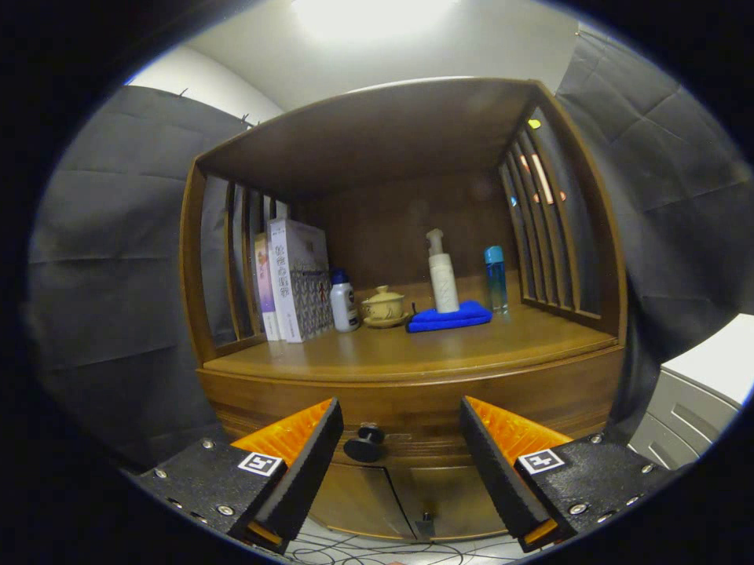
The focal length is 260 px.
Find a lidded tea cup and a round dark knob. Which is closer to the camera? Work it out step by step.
Lidded tea cup: pixel (383, 306), depth ≈ 46.6 cm
Round dark knob: pixel (364, 445), depth ≈ 19.5 cm
Comparison: 19.5 < 46.6
Closer: round dark knob
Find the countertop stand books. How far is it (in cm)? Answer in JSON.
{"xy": [294, 281], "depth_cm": 41.8}
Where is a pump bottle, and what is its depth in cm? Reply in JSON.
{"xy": [443, 275], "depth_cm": 48.7}
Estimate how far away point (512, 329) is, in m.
0.325
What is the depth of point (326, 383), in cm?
23.9
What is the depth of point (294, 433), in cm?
9.8
